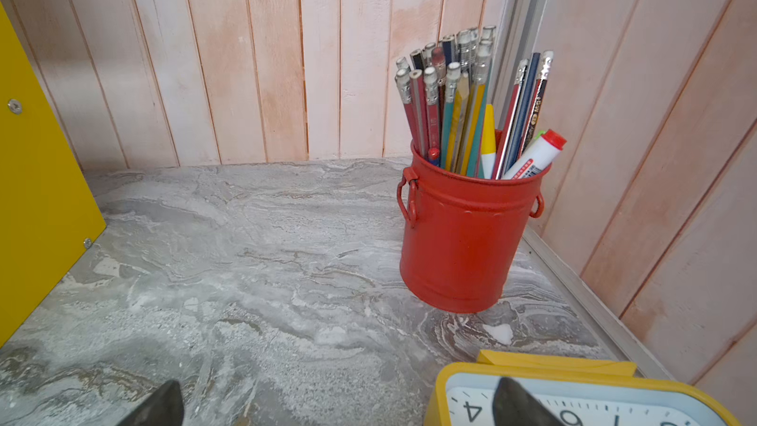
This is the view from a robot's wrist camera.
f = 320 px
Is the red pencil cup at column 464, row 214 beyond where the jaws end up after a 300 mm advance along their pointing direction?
No.
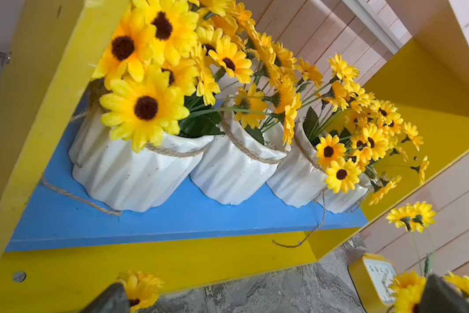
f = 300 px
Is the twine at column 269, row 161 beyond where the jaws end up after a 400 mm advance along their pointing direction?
No.
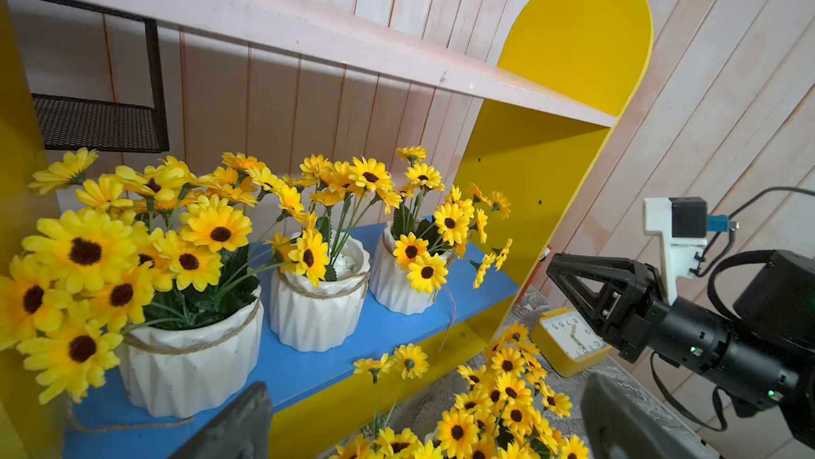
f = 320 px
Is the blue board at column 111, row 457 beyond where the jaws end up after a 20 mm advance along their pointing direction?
Yes.
